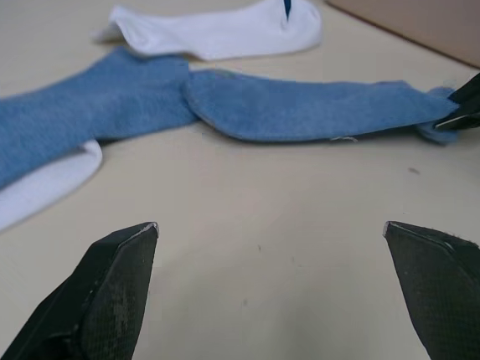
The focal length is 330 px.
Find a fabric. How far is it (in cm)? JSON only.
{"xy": [53, 181], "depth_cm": 18.0}
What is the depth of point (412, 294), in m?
0.086
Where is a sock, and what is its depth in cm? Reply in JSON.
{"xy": [260, 28], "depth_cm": 32.9}
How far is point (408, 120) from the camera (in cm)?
21.5
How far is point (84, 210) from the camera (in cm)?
17.4
